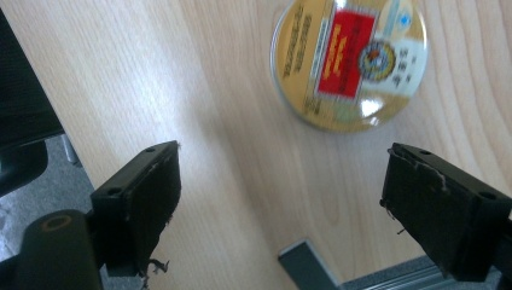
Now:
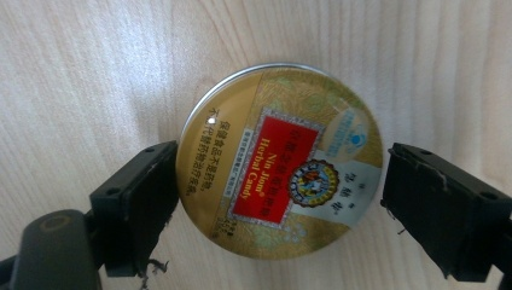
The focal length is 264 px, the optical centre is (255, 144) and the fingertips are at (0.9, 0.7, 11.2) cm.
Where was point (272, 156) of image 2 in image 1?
[343, 40]
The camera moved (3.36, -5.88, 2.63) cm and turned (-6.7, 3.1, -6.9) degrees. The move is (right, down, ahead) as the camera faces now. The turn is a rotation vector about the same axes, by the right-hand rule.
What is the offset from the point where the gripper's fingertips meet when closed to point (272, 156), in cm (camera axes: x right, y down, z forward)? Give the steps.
In image 1: (343, 40)
Lens distortion: small
With the camera's turn undone = (343, 40) rotated by (6.7, -3.1, 6.9) degrees = (346, 16)
Disparity in y = 16 - 156 = -140 px
Pixels from centre = 16 - 144 = -128 px
Depth = (focal length * move down - pixels from centre * move ahead) / disparity = (264 * (-5.88) - (-128) * 2.63) / (-140) = (-1552.32 - (-336.64)) / (-140) = -1215.68 / (-140) = 8.7 cm
Right of the camera = (x - centre x) * depth / focal length = (272 - 255) * 8.7 / 264 = 0.6 cm
Down from the camera = (y - centre y) * depth / focal length = (156 - 144) * 8.7 / 264 = 0.4 cm
Offset = (right, down, depth) - fingertips = (0.6, 0.4, 8.7) - (0.9, 0.7, 11.2) = (-0.3, -0.3, -2.5) cm
Between the fingers? maybe
